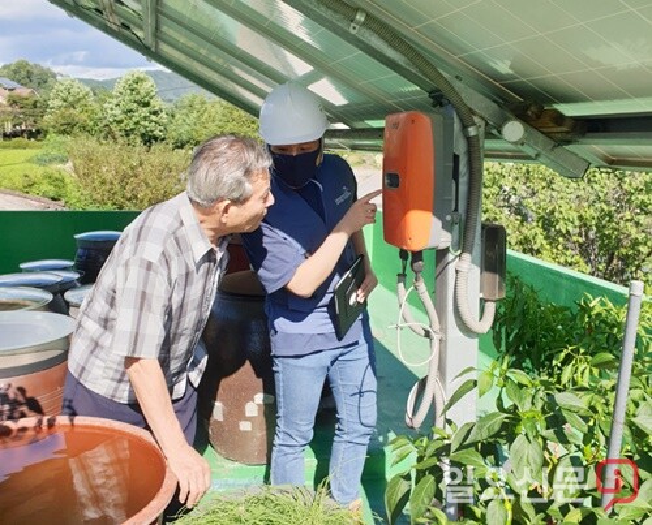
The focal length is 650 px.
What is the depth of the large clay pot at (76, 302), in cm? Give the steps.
Edges: (91, 284), (72, 317)
Real span ≈ 22.5 cm
Span in pixels = √((91 - 72)² + (317 - 284)²) = 38 px
Distance from the camera = focal length · real span / span in pixels = 650 · 22.5 / 38 = 384.9 cm
